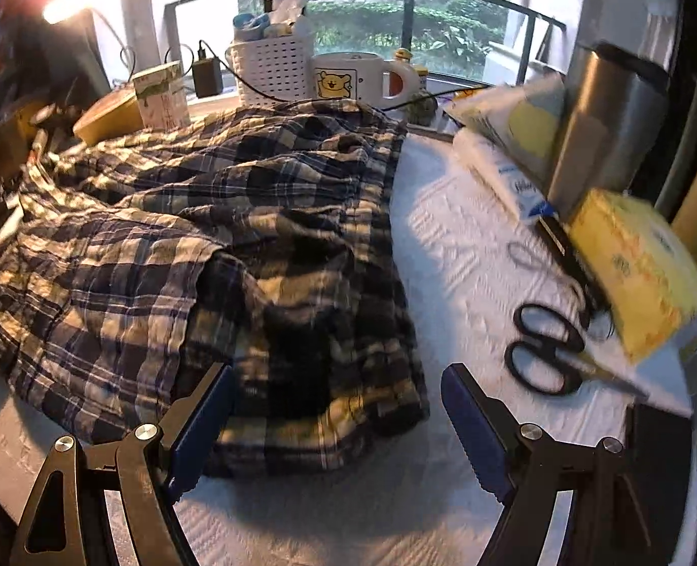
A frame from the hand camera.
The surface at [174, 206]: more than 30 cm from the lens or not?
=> no
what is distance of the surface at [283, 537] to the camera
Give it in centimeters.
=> around 9.3 cm
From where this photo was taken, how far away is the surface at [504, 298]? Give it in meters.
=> around 0.174 m
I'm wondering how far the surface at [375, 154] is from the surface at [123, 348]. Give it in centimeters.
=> around 22.8 cm
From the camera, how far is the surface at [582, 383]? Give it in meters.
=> around 0.134 m
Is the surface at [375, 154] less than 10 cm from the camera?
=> no
